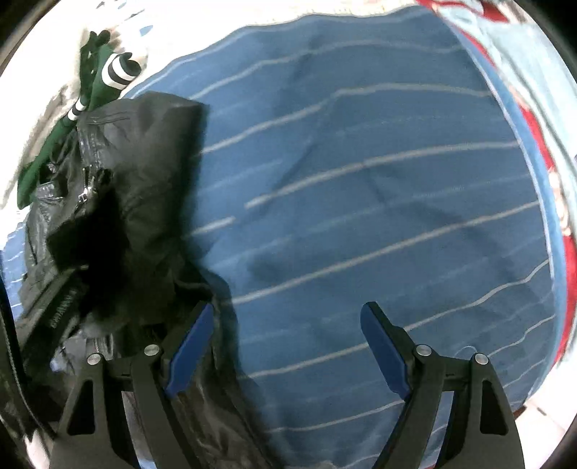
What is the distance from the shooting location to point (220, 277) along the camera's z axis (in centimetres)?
14.5

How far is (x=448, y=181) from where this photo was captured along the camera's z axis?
127 mm

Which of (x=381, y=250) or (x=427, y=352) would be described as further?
(x=381, y=250)

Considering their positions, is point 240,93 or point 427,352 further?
point 240,93

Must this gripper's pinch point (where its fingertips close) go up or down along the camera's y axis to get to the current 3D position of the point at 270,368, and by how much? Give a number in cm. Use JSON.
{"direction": "down", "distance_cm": 5.3}

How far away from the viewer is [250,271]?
0.469ft

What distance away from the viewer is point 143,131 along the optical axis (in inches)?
5.31

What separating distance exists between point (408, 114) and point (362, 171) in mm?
64

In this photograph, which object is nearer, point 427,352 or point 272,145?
point 427,352

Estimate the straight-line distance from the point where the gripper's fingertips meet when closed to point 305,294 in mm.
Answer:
15

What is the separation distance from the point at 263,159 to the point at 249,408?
0.619ft

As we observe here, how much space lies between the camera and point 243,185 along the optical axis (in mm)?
143

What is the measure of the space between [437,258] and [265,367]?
0.472ft

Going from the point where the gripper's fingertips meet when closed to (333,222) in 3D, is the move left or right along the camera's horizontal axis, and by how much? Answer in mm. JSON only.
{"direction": "right", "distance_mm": 27}

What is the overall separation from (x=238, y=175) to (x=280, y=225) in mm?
44

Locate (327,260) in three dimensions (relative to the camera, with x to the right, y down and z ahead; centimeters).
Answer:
(2.5, 1.2, 13.9)

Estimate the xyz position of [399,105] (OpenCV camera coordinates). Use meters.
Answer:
(0.083, -0.102, 0.130)

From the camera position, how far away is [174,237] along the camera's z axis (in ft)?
0.484

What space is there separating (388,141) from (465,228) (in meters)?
0.085

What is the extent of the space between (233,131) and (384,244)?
0.130 metres

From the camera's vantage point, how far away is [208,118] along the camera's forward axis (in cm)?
14.6

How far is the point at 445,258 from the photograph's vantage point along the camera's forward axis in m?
0.130

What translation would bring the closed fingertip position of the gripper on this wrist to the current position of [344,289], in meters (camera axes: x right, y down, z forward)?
(0.035, -0.006, 0.008)

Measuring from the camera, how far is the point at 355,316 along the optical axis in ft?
0.449

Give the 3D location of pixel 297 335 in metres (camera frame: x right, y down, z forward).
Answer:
(0.006, 0.063, 0.140)
